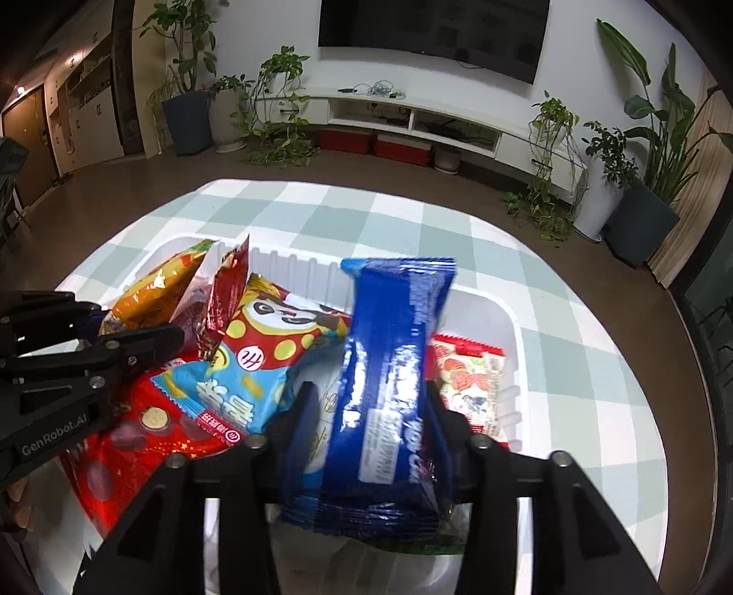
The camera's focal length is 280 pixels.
depth difference (the point at (563, 254) farther than the point at (380, 485)): 1117 mm
real distance the point at (563, 254) to the point at (515, 178): 682 mm
distance from camera to the point at (316, 224): 247 mm
distance from camera to the point at (467, 283): 215 mm
farthest of the point at (515, 178) and the point at (371, 215): the point at (515, 178)
the point at (375, 352) z-depth: 102 mm
